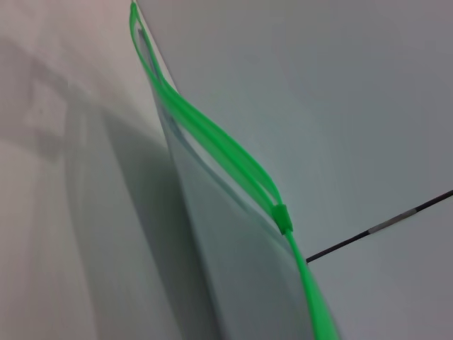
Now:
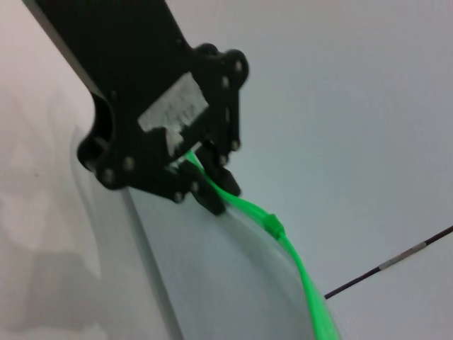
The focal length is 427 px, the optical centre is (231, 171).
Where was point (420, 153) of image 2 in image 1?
[418, 121]
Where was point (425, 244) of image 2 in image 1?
[415, 210]
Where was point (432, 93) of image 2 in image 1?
[436, 63]
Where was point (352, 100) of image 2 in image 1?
[356, 65]
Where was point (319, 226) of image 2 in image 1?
[314, 189]
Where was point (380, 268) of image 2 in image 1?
[369, 232]
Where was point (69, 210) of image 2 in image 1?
[72, 149]
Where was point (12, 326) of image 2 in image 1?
[14, 250]
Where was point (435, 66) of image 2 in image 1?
[442, 36]
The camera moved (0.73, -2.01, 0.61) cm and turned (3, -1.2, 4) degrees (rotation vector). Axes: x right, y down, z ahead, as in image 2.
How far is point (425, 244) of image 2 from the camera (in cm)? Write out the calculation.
In image 1: (415, 210)
Lens distortion: small
With the camera's turn undone = (415, 210) rotated by (-3, 1.2, -4) degrees = (430, 220)
Parallax in y = 220 - 244 = -24 px
Pixels from centre = 220 - 171 = 49 px
Depth = (focal length * move down - pixels from centre * move ahead) / parallax = (427 * (-2.01) - 49 * 0.61) / (-24) = (-858.27 - 29.89) / (-24) = -888.16 / (-24) = 37.0 cm
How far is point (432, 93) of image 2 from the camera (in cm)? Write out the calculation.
In image 1: (436, 63)
Lens distortion: small
With the camera's turn undone = (436, 63) rotated by (-3, 1.2, -4) degrees = (437, 71)
Parallax in y = 71 - 93 = -22 px
Pixels from centre = 71 - 171 = -100 px
Depth = (focal length * move down - pixels from centre * move ahead) / parallax = (427 * (-2.01) - (-100) * 0.61) / (-22) = (-858.27 - (-61)) / (-22) = -797.27 / (-22) = 36.2 cm
